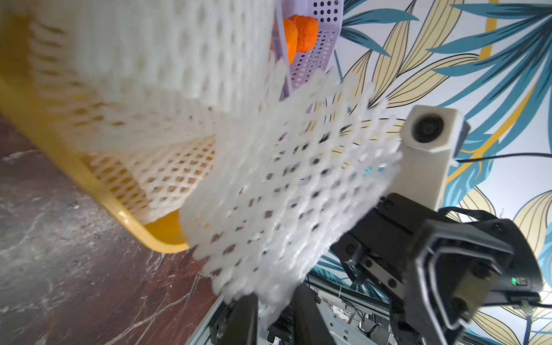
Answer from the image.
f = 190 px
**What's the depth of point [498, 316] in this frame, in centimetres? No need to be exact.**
Approximately 52 cm

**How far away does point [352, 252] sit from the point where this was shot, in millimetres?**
Approximately 160 mm

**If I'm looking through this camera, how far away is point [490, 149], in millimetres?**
Approximately 421 mm

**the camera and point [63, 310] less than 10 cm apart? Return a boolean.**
False

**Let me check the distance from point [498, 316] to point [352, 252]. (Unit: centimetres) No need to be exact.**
Approximately 72 cm

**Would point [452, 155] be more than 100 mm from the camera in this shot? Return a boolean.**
True

